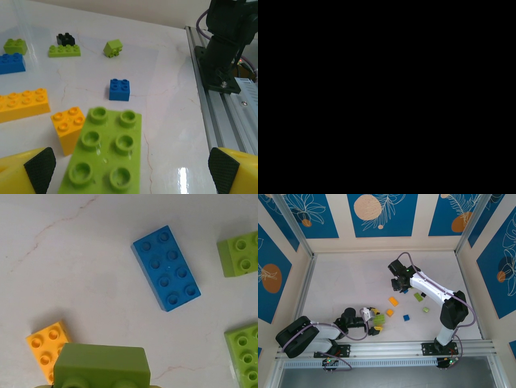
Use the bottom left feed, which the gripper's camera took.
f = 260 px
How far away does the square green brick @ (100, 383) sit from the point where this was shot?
About 8.2 centimeters

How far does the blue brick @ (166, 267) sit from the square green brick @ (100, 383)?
About 14.8 centimeters

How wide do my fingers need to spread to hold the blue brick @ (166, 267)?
About 3.4 centimeters

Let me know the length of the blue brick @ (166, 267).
About 6.3 centimeters

